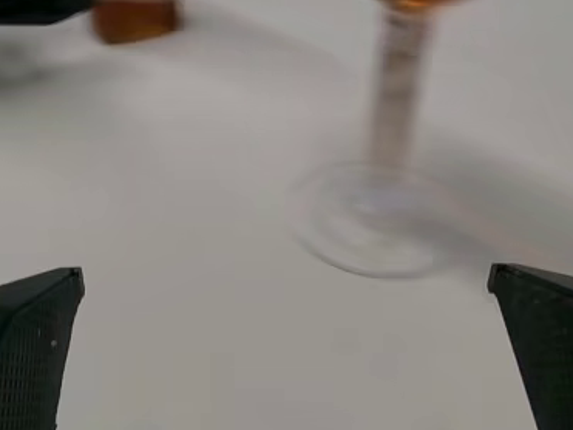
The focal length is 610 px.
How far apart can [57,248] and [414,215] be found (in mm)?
134

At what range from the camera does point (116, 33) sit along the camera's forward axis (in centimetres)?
35.6

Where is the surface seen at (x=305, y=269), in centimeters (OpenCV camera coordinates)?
(0.6, 1.9, 21.4)

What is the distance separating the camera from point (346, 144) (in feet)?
0.896

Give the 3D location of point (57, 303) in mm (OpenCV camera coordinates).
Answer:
(-34, 13, 87)

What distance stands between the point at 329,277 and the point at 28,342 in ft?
0.477

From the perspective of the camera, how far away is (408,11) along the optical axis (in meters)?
0.179

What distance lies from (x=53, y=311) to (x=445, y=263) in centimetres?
16.1

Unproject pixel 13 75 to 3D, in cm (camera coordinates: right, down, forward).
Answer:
(-14.9, -7.6, 32.0)

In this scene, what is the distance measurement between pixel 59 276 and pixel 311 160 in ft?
0.600

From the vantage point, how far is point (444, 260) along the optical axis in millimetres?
220

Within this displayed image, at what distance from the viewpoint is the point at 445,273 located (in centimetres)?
21.5

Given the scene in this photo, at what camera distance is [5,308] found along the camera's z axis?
0.073 m

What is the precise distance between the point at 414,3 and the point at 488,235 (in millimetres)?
97

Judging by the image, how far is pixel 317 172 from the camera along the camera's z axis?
0.845 feet

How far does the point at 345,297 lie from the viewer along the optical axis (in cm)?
20.5

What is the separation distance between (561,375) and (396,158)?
155 millimetres

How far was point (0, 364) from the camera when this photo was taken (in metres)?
0.066
